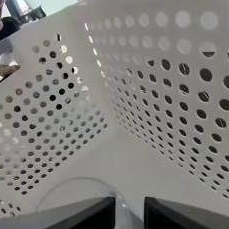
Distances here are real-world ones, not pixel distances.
line length point (216, 183) to point (175, 154) = 2.4 inches.
point-to-point distance point (35, 144)–point (104, 117) = 4.8 inches.
point (200, 104) camera range = 4.0 inches.
point (200, 104) distance from point (63, 123) = 7.8 inches.
nearer of point (174, 7) and point (63, 123) = Point (174, 7).
measured depth of point (175, 154) = 6.9 inches.
closest between point (35, 144) and point (104, 117) = Point (35, 144).
